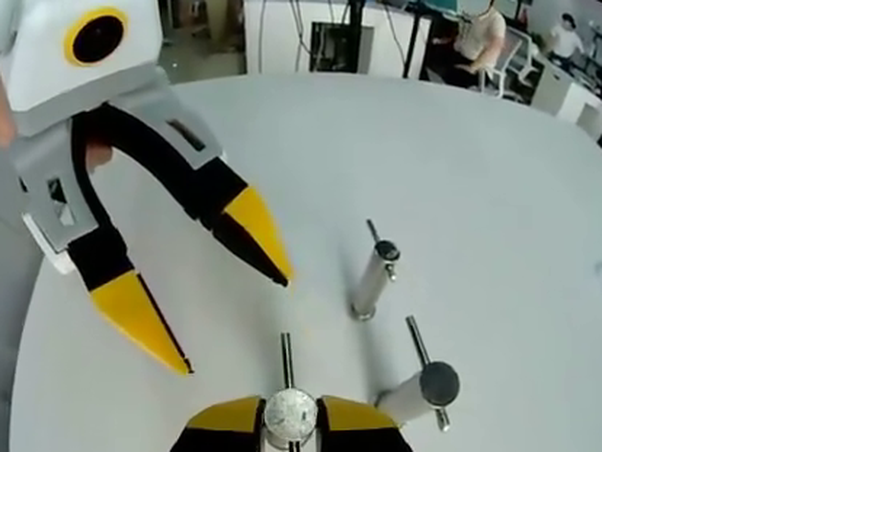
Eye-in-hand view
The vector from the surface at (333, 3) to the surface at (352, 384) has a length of 1979 millimeters.
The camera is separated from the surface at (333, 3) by 1498 millimeters.
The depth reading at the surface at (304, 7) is 1478 millimeters.
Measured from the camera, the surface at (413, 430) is 139 millimeters away.
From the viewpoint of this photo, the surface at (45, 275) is 189 millimeters away.
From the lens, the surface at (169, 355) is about 99 millimeters away.
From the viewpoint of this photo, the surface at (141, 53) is 109 millimeters away.
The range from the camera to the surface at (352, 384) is 159 millimeters.
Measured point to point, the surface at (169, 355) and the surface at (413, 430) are 140 millimeters apart.
